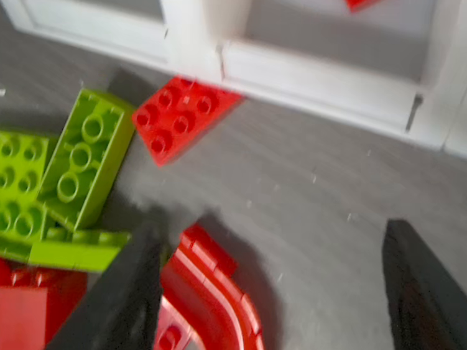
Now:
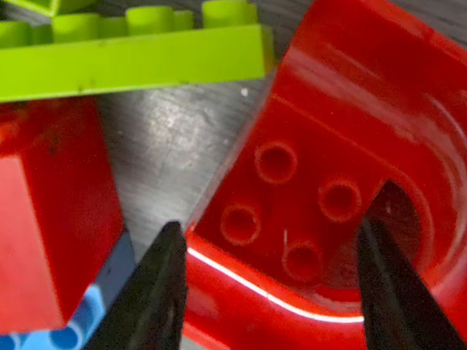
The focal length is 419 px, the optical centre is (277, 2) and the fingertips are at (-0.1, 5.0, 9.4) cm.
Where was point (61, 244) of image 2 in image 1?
[51, 338]
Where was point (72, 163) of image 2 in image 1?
[66, 299]
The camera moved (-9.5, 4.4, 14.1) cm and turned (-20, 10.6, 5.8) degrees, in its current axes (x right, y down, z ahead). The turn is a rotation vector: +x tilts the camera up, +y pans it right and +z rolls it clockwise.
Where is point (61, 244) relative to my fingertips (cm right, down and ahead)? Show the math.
Match in image 1: (51, 338)
Lens distortion: small, but non-square pixels can throw off triangulation
Depth ≈ 9.3 cm
Right of the camera ≈ -4.8 cm
Down from the camera ≈ 5.0 cm
Offset = (right, down, depth) − fingertips = (-4.8, 5.0, 9.3) − (-0.1, 5.0, 9.4) = (-4.7, 0.0, -0.1) cm
Between the fingers? maybe
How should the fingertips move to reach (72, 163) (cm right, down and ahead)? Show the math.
Match in image 1: (66, 299)
Lens distortion: small, but non-square pixels can throw off triangulation
Depth ≈ 10.0 cm
Right of the camera ≈ -4.9 cm
Down from the camera ≈ 3.6 cm
Offset = (right, down, depth) − fingertips = (-4.9, 3.6, 10.0) − (-0.1, 5.0, 9.4) = (-4.8, -1.4, 0.6) cm
Between the fingers? maybe
